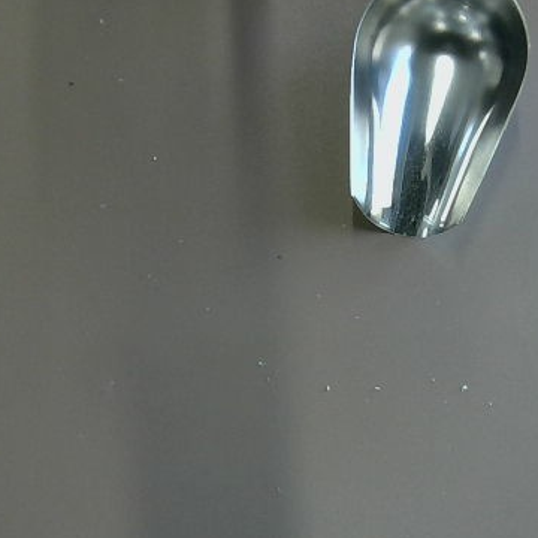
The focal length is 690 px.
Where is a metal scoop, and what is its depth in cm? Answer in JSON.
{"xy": [441, 50], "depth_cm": 39.4}
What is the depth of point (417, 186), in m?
0.398
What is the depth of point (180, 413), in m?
0.408
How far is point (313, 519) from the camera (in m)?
0.402
